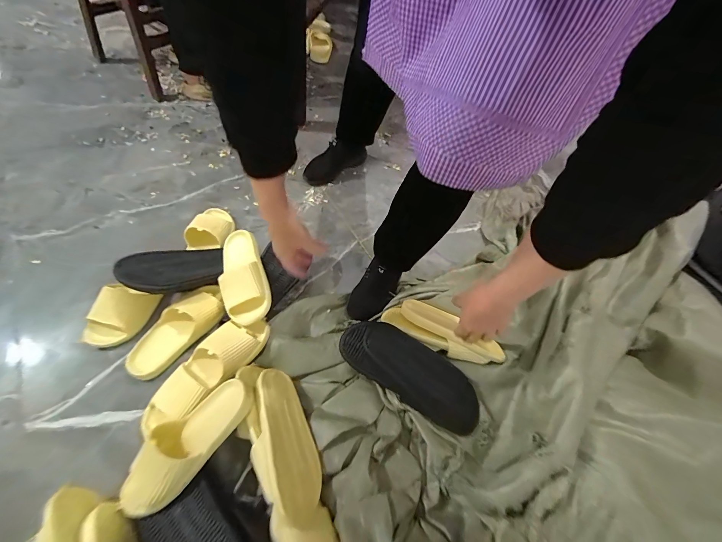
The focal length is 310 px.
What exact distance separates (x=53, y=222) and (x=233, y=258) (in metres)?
0.55

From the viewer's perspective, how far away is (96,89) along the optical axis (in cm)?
120.2

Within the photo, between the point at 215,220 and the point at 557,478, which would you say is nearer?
the point at 557,478

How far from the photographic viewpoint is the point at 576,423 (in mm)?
542

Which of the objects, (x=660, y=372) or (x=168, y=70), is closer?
(x=660, y=372)

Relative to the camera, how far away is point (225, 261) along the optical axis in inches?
28.71

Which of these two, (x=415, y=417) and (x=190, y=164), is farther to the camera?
(x=190, y=164)

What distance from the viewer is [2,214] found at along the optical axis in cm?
82.9

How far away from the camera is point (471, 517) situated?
554 mm

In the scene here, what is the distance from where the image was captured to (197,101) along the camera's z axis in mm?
1230

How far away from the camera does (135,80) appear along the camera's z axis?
1.24 m

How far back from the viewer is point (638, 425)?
22.26 inches

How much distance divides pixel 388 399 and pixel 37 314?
2.633ft

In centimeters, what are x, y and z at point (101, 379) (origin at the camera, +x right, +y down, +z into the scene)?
(-53.8, 22.6, 63.8)

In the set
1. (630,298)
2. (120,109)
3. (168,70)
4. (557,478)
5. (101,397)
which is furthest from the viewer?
(168,70)

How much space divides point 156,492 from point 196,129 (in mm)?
1106

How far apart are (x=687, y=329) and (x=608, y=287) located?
157 mm

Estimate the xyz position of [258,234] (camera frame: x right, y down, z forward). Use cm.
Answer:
(-30.3, -10.7, 90.8)

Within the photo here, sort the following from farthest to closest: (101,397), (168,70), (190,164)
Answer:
1. (168,70)
2. (190,164)
3. (101,397)

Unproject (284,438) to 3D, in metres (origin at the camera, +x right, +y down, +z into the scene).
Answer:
(-0.137, 0.301, 0.552)

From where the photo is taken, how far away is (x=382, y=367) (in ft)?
2.18

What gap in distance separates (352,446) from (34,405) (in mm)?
629

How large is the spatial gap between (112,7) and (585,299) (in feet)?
6.50
